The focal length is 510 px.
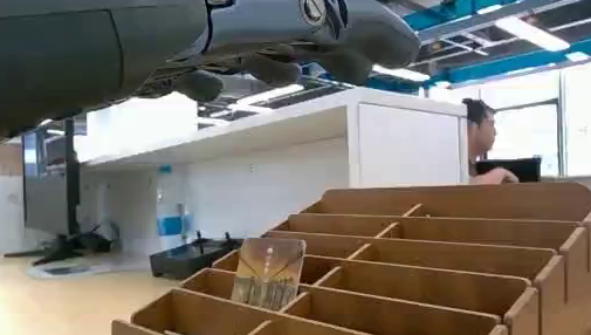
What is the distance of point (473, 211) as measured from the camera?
0.292 m

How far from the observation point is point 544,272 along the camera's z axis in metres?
0.193

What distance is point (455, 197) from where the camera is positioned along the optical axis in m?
0.303

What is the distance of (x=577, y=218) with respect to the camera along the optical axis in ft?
0.809

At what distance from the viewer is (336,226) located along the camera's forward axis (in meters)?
0.345

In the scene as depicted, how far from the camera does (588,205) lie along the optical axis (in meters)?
0.245
